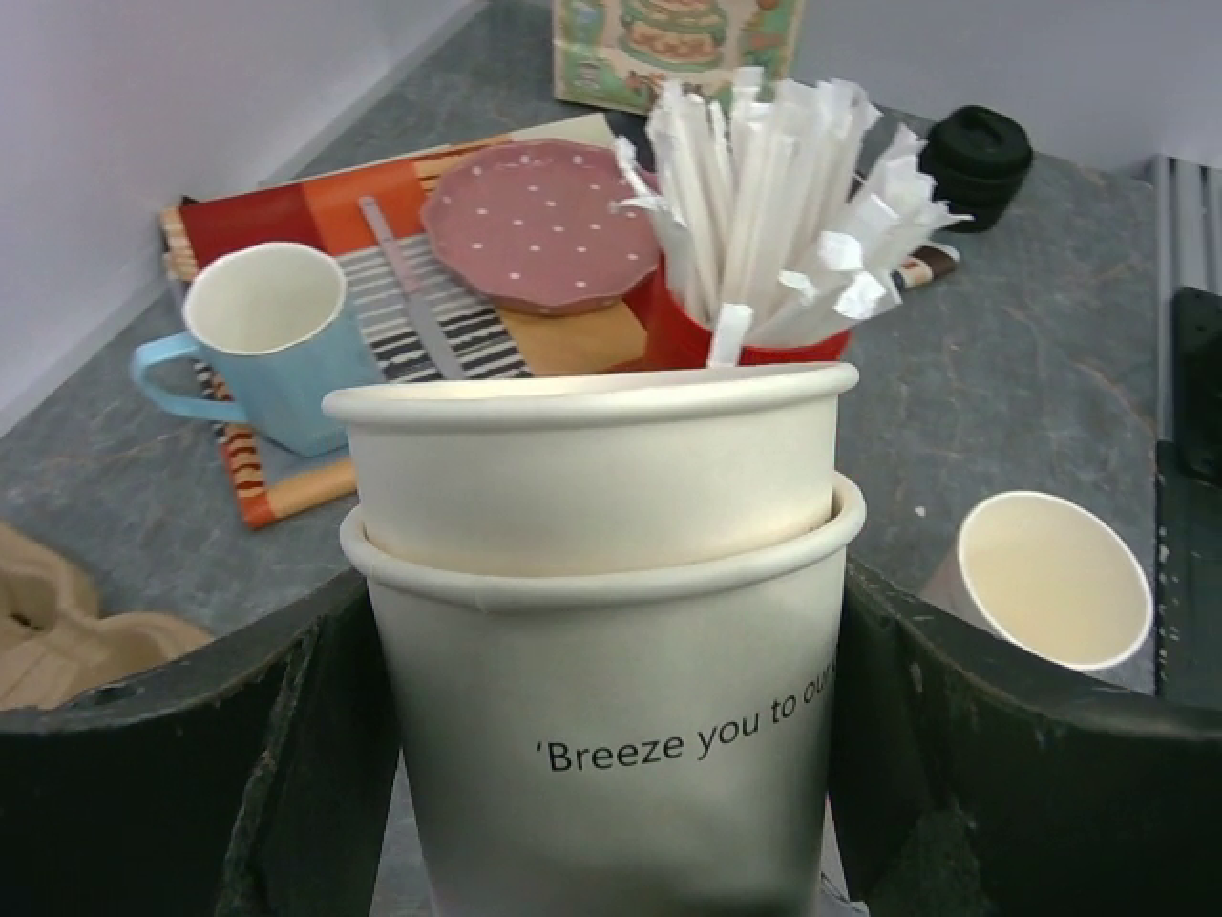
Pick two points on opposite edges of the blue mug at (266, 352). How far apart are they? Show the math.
True size ≈ 11.5 cm
Endpoints: (225, 421), (326, 255)
Size in the image = √((326 - 225)² + (421 - 255)²) = 194 px
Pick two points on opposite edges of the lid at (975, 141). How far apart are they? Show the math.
True size ≈ 8.0 cm
Endpoints: (937, 124), (1028, 165)
Size in the image = √((1028 - 937)² + (165 - 124)²) = 100 px
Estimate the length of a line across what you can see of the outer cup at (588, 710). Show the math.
True size ≈ 5.9 cm
Endpoints: (402, 723), (831, 694)
Size in the image = √((831 - 402)² + (723 - 694)²) = 430 px
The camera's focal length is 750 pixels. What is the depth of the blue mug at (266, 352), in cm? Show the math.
Depth = focal length × true size / size in the image = 750 × 11.5 / 194 = 44.5 cm
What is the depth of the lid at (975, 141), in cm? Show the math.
Depth = focal length × true size / size in the image = 750 × 8.0 / 100 = 60.0 cm
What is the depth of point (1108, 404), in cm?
55.0
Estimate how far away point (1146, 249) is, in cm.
65.5
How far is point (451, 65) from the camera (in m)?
0.735
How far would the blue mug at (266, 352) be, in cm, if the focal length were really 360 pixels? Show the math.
Depth = focal length × true size / size in the image = 360 × 11.5 / 194 = 21.3 cm
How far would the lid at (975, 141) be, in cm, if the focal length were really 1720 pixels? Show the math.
Depth = focal length × true size / size in the image = 1720 × 8.0 / 100 = 137.6 cm
